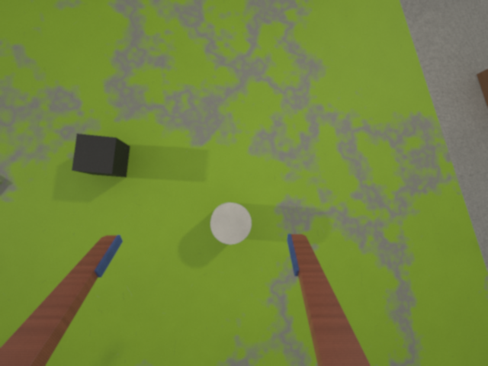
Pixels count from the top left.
Is it the block at (101, 155) or the cylinder at (230, 223) that's closer to the gripper fingers?
Options: the block | the cylinder
-> the cylinder
my fingertips and the spot at pixel (264, 0), less than 400mm apart?
Options: No | Yes
-> Yes
In 3D, how far are the fingertips from the spot at pixel (210, 322)?
Options: 100mm | 155mm
-> 155mm
gripper has to go left to reach the spot at pixel (357, 303)?
Options: Yes | No
-> No
Please tell me the depth of the spot at pixel (357, 303) as seen from the camera.
Options: 490mm | 1013mm | 2096mm | 237mm
-> 237mm
